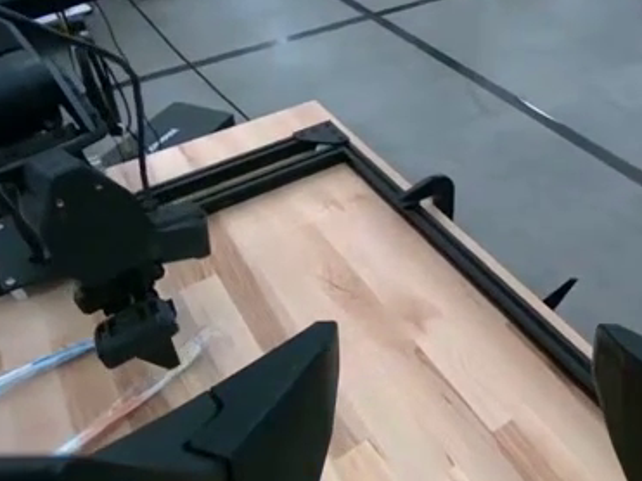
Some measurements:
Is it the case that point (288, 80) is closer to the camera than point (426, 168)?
Nope
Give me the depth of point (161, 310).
0.44 meters
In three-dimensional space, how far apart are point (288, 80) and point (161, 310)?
2.61 meters
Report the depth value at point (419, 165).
2.24 meters
